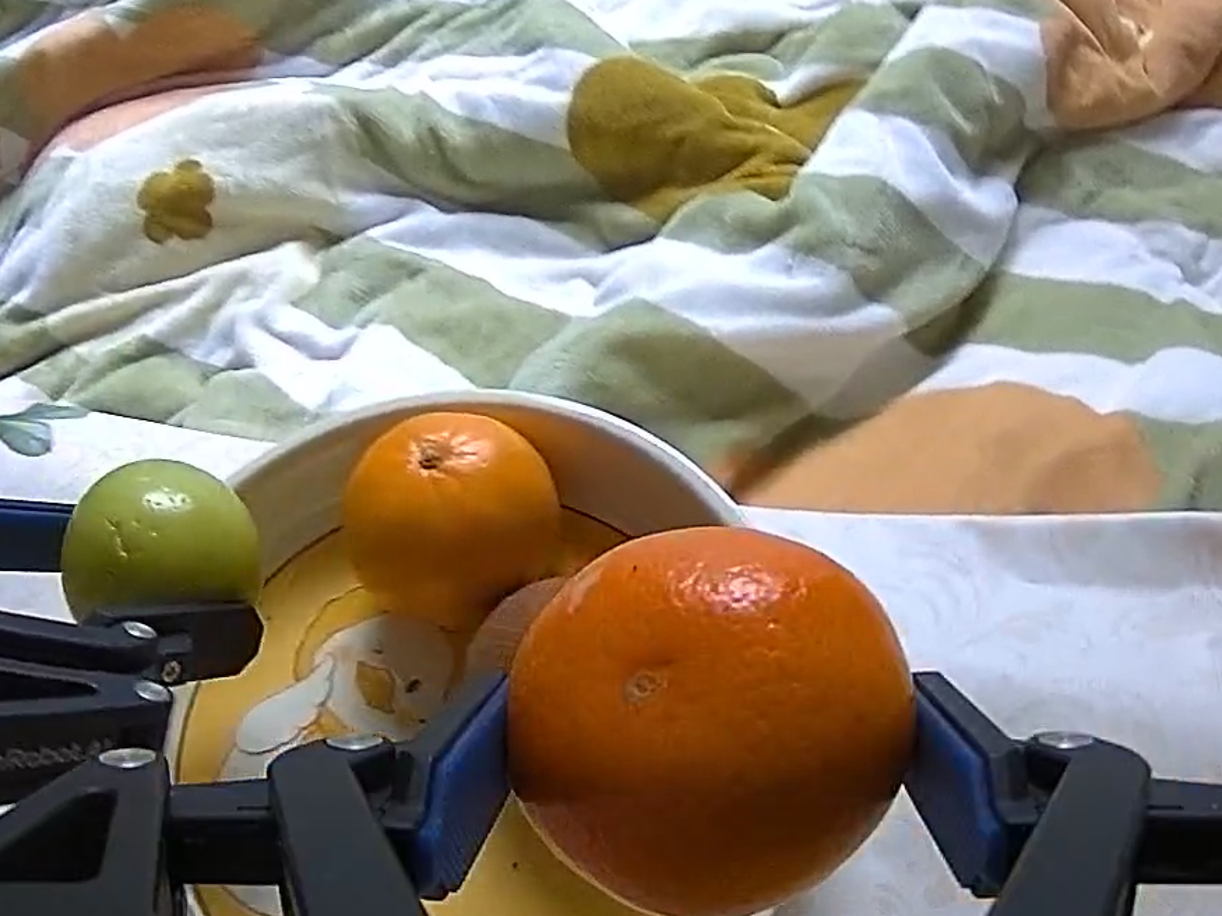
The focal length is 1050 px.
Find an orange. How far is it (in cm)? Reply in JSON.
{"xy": [714, 693], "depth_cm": 11.3}
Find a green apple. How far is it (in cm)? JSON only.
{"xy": [155, 535], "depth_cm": 21.0}
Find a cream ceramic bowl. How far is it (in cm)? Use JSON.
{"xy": [341, 668], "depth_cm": 27.3}
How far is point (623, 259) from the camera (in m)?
0.600
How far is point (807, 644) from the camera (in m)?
0.117
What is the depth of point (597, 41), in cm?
65.3
